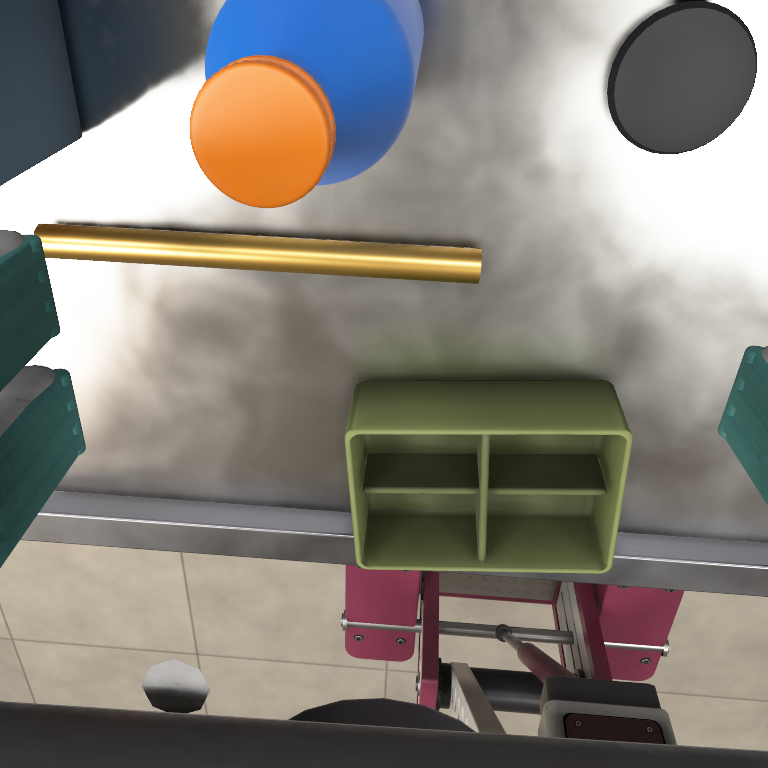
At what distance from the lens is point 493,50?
287mm

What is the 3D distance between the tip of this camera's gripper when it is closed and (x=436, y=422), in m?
0.205

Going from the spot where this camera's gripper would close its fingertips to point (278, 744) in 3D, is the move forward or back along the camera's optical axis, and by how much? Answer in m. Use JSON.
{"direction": "back", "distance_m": 0.111}

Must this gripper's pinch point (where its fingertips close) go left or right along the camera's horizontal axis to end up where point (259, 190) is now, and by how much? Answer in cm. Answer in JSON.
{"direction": "left", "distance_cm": 2.7}

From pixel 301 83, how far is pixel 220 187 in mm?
26

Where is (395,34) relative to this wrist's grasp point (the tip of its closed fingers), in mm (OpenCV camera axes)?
(1, -84, 49)

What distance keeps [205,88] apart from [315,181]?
0.086ft

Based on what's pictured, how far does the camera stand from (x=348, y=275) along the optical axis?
1.077 ft

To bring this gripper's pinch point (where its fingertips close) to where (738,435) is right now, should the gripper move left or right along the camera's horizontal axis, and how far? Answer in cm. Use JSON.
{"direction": "right", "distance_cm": 5.9}

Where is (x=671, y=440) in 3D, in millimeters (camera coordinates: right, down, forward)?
(149, 29, 379)

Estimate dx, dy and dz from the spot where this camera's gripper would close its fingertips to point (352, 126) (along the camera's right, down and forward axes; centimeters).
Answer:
(-1.0, -5.8, 4.0)

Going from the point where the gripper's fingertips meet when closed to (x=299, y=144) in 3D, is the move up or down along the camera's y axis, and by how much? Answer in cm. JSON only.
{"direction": "up", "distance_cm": 4.4}

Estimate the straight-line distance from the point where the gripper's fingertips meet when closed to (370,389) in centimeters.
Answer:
23.0

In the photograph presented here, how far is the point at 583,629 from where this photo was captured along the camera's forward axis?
114.0 centimetres

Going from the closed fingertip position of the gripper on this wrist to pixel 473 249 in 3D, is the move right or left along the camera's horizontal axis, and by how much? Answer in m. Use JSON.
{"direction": "right", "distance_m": 0.037}

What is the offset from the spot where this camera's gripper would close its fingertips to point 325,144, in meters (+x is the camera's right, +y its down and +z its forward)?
(-0.014, -0.043, 0.009)

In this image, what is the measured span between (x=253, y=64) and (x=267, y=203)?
0.086 feet

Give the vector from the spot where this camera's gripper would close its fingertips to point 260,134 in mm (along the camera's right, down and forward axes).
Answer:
(-26, -45, 8)

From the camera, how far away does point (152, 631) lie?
1891mm

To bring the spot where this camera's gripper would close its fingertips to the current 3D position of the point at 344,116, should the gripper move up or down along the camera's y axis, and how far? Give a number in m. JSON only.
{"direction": "up", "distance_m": 0.058}
